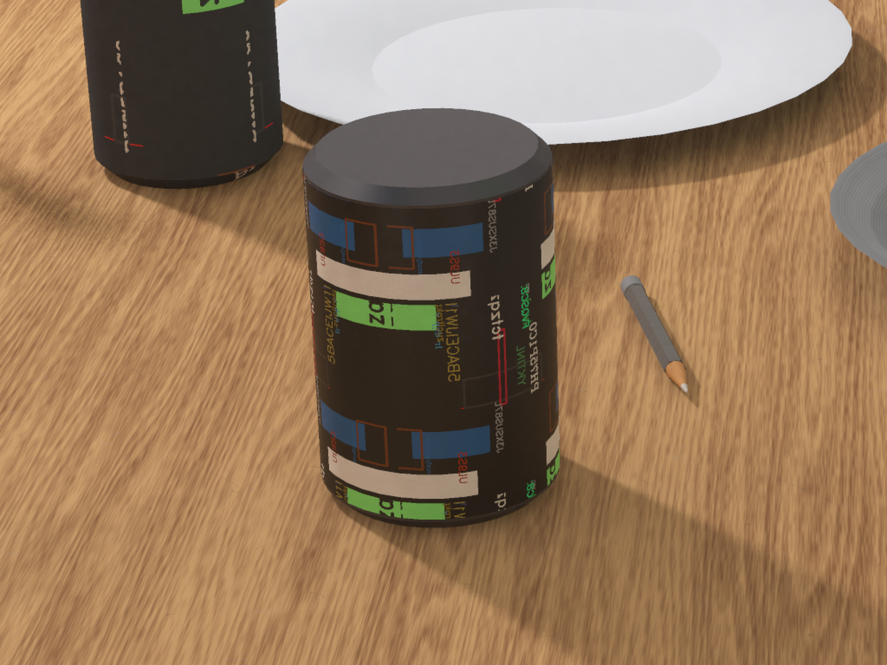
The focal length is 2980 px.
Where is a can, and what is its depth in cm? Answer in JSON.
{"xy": [434, 315], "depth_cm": 86.2}
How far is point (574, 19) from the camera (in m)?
1.317
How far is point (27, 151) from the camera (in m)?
1.203
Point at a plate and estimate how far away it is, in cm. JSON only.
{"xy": [558, 60], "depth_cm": 126.8}
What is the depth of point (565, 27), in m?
1.308
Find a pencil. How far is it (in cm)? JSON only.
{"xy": [654, 331], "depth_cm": 100.3}
